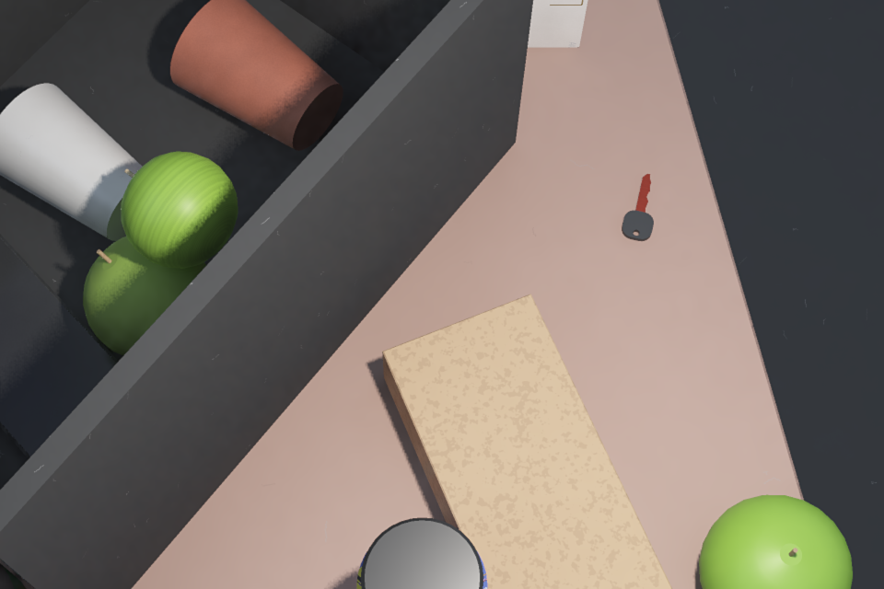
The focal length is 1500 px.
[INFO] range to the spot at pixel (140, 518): 79 centimeters
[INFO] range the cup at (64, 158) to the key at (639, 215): 35 centimeters
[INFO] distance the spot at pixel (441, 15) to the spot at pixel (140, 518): 31 centimeters
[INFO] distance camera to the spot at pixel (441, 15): 74 centimeters
